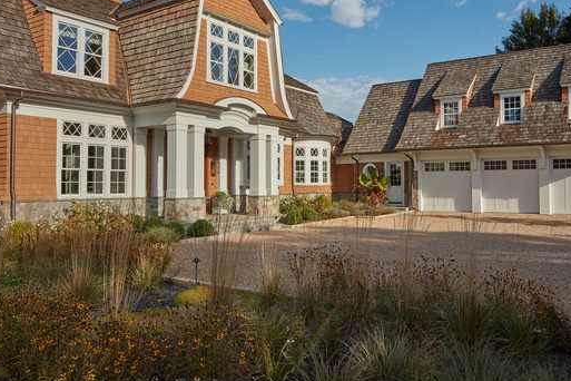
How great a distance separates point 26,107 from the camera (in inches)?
451

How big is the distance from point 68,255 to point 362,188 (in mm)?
18364

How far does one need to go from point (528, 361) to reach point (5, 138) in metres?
11.4

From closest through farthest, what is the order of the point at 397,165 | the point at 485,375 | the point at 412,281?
the point at 485,375, the point at 412,281, the point at 397,165

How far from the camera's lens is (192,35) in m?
13.1

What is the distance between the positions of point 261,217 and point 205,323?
11.8 m

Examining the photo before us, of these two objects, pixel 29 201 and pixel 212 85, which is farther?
pixel 212 85

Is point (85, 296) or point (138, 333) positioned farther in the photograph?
point (85, 296)

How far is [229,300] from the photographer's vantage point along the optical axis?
4.24 metres

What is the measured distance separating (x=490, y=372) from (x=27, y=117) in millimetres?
11463

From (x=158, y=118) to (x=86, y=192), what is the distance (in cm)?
262

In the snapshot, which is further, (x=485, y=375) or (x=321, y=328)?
(x=321, y=328)

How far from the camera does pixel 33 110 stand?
11623mm

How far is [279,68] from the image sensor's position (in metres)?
16.3

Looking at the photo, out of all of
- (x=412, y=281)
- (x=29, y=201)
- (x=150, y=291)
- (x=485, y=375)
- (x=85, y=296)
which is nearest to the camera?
(x=485, y=375)

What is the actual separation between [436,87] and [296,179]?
784cm

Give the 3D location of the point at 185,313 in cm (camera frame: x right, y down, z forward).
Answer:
(-83, 103, 419)

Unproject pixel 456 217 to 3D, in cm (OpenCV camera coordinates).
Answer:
(620, 99, 1730)

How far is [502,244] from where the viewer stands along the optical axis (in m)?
10.8

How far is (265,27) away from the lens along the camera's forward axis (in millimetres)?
16042

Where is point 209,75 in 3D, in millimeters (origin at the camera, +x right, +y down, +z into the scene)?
(-2145, -3290, 13957)

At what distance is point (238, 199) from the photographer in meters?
17.1

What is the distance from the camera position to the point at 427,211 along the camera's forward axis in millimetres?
21391
